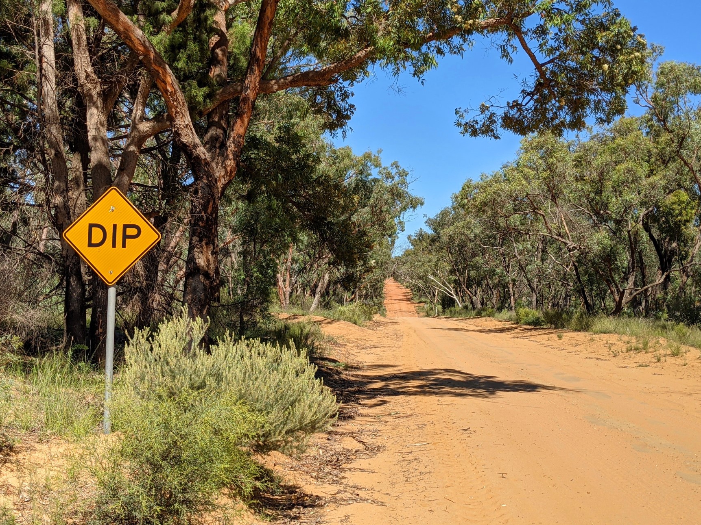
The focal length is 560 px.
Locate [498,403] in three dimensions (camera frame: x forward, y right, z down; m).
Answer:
(10.22, 2.67, 2.56)

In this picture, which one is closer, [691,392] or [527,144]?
[691,392]

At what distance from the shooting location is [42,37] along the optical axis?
1001 centimetres

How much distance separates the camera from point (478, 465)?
6665mm

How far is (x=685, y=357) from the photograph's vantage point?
16126mm

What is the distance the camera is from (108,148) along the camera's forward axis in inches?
416

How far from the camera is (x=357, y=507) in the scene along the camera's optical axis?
5.60 m

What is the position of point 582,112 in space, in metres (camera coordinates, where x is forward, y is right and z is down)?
(13.07, 5.37, -3.47)

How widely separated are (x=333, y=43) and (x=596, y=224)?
21.3 meters

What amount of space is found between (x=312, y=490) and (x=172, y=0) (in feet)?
33.7

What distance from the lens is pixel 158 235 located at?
6.63 metres

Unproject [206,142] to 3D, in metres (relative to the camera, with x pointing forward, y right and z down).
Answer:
(10.77, -2.74, -2.30)

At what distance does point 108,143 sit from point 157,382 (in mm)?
8144

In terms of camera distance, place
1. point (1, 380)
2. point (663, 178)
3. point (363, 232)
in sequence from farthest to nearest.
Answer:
point (663, 178)
point (363, 232)
point (1, 380)

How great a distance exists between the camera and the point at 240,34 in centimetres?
1315

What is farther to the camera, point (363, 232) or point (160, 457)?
point (363, 232)

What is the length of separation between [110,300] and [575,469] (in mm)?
5596

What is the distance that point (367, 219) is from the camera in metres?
32.4

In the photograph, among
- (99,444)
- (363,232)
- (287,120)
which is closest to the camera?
(99,444)

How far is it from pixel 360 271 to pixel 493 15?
13.4 meters

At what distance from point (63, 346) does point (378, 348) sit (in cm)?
1556

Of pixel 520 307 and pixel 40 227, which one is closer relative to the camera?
pixel 40 227

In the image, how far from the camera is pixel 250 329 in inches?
615
